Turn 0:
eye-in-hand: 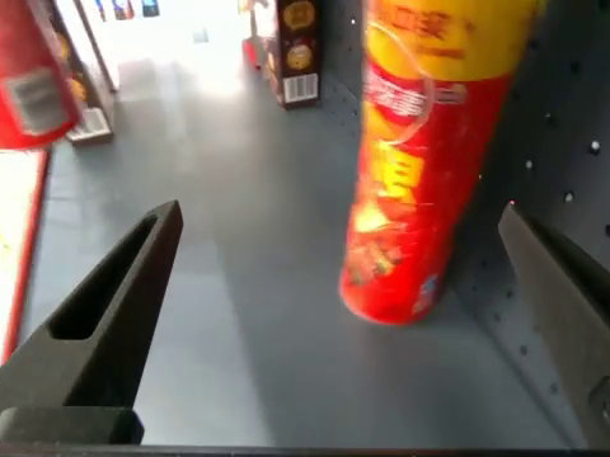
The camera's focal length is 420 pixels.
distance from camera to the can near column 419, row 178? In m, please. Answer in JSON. {"answer_m": 0.199}
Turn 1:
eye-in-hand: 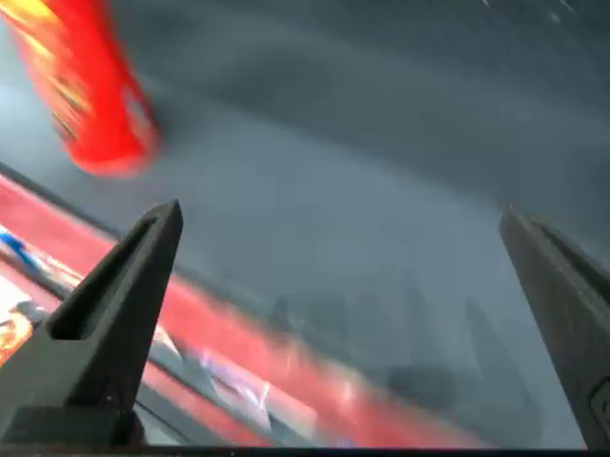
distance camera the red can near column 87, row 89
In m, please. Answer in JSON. {"answer_m": 0.259}
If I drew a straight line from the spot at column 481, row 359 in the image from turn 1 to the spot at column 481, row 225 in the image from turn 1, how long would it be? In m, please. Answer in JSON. {"answer_m": 0.098}
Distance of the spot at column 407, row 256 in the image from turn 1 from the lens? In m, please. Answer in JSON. {"answer_m": 0.265}
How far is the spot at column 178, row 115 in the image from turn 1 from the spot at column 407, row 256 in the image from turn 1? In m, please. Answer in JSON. {"answer_m": 0.232}
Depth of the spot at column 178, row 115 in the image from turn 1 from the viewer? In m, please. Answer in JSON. {"answer_m": 0.363}
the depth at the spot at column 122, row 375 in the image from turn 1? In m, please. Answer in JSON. {"answer_m": 0.083}
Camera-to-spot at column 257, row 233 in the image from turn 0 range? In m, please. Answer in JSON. {"answer_m": 0.349}
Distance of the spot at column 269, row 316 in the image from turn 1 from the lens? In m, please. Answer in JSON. {"answer_m": 0.241}
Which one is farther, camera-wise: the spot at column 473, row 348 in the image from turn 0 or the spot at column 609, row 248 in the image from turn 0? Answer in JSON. {"answer": "spot at column 473, row 348 in the image from turn 0"}
